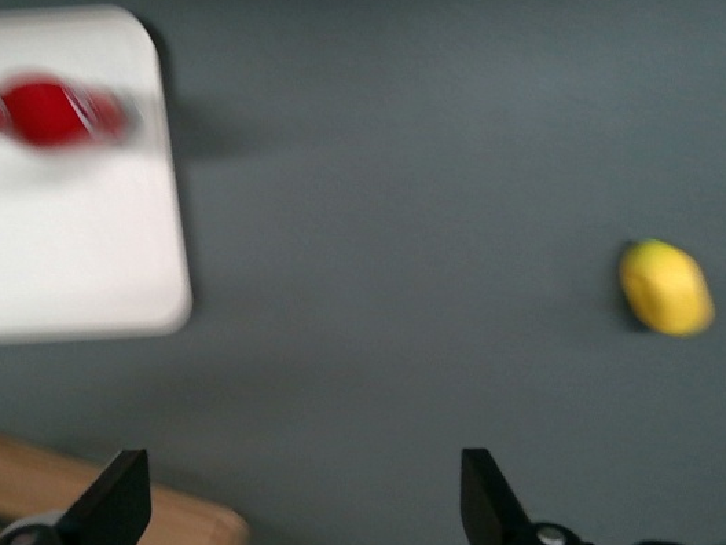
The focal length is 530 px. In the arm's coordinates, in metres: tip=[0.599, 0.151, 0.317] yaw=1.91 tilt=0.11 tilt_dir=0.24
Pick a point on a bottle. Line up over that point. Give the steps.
Bottle: at (30, 109)
Going straight down, the gripper lands at: (326, 252)
Gap right in the picture ≈ -0.173 m
Gap up in the picture ≈ 0.117 m
Picture right, in the arm's axes = (cos(yaw), sin(yaw)) = (cos(1.91), sin(1.91)) = (-0.333, 0.943)
Picture up, in the arm's axes = (-sin(yaw), cos(yaw)) = (-0.943, -0.333)
Move = gap right × picture right + gap up × picture up = -0.173 × (-0.333, 0.943) + 0.117 × (-0.943, -0.333) = (-0.053, -0.202) m
Target = tip + move = (0.599, 0.151) + (-0.053, -0.202) = (0.546, -0.051) m
Length of the move = √((-0.053)² + (-0.202)²) = 0.209 m
Lined up already (within 0.02 m)? 0.209 ≥ 0.02, so no
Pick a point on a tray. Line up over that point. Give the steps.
Tray: at (39, 264)
Going straight down, the gripper lands at: (326, 252)
Gap right in the picture ≈ -0.259 m
Gap up in the picture ≈ -0.005 m
Picture right, in the arm's axes = (cos(yaw), sin(yaw)) = (cos(1.91), sin(1.91)) = (-0.333, 0.943)
Picture up, in the arm's axes = (-sin(yaw), cos(yaw)) = (-0.943, -0.333)
Move = gap right × picture right + gap up × picture up = -0.259 × (-0.333, 0.943) + (-0.005) × (-0.943, -0.333) = (0.091, -0.243) m
Target = tip + move = (0.599, 0.151) + (0.091, -0.243) = (0.690, -0.092) m
Length of the move = √(0.091² + (-0.243)²) = 0.259 m
Lined up already (within 0.02 m)? 0.259 ≥ 0.02, so no
